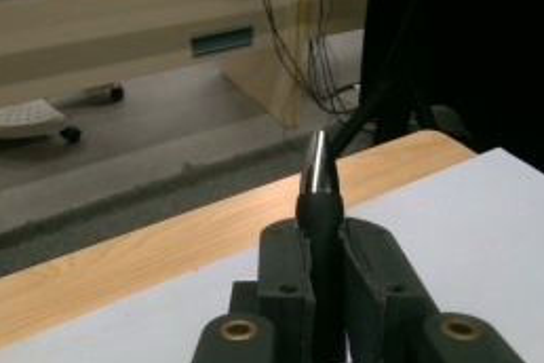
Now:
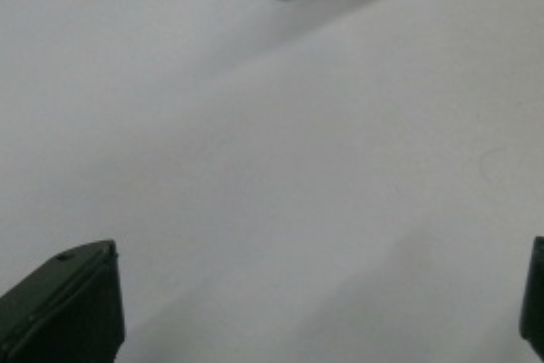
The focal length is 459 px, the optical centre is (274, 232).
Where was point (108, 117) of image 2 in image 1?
out of view
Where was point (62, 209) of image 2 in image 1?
out of view
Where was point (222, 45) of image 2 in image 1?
out of view
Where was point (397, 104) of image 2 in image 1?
out of view
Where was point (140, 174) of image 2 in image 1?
out of view
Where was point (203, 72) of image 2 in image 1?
out of view
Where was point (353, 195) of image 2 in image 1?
out of view
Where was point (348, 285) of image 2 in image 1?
out of view
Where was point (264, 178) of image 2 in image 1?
out of view
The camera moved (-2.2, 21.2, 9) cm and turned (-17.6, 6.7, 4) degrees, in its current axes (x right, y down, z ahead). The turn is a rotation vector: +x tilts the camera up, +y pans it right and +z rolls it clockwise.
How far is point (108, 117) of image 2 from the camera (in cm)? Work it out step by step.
Same point in image 1: out of view, so can't triangulate
Depth ≈ 15.1 cm
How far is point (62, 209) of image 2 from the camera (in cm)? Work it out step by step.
Same point in image 1: out of view, so can't triangulate
Depth ≈ 13.3 cm
